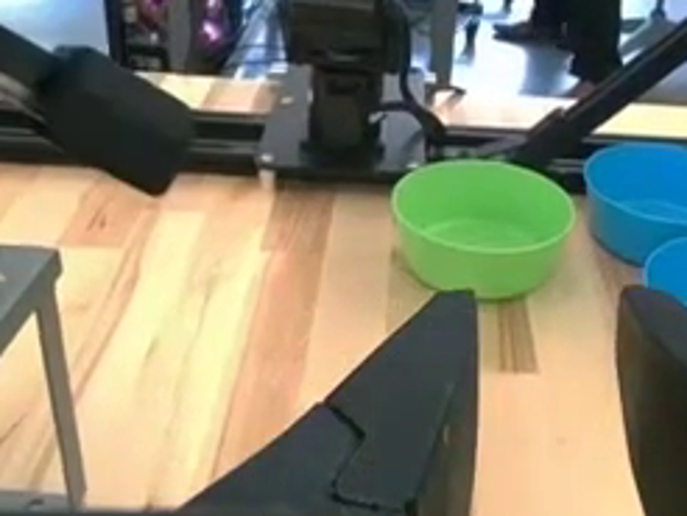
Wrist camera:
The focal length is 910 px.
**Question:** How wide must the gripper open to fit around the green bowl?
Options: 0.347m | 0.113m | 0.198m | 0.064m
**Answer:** 0.113m

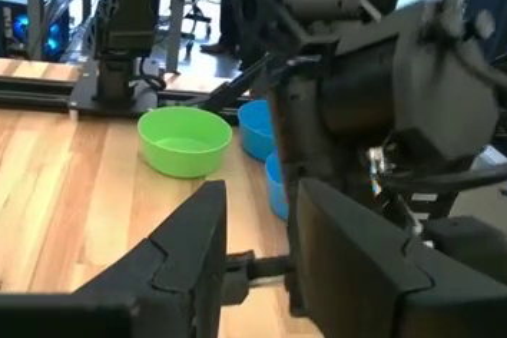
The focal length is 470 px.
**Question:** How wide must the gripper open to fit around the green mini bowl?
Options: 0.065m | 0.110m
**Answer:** 0.110m

